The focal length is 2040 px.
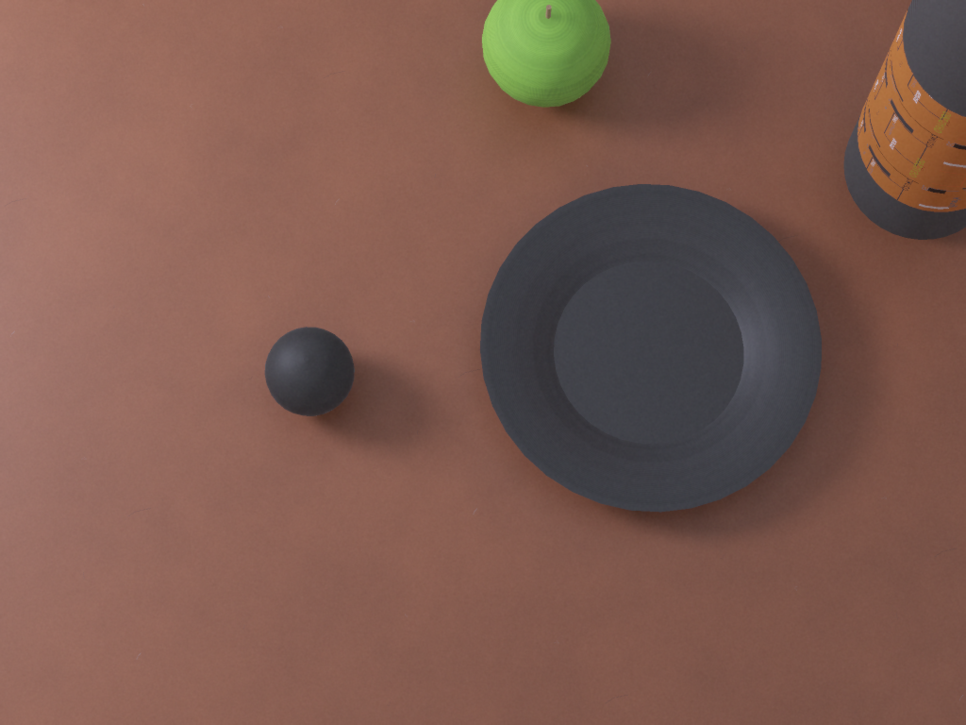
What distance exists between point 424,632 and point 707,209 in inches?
9.80

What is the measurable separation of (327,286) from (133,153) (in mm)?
122

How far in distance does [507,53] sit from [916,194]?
0.21 m

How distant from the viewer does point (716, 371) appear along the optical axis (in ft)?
3.27

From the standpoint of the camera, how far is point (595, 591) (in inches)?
38.18

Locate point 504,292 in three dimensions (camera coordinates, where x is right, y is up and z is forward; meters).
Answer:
(0.010, 0.034, 0.995)

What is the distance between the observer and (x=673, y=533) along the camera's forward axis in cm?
97.7

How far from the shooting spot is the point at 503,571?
3.190ft

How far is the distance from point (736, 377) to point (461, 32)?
0.23m

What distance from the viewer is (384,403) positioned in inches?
39.18

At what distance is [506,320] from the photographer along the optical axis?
3.256 ft

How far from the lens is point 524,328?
0.99m

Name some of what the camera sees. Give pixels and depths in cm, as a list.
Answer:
- plate (651, 347): 99.9 cm

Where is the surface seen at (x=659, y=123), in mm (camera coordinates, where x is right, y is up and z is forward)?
(90, 121, 1036)

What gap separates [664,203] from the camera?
3.308 ft
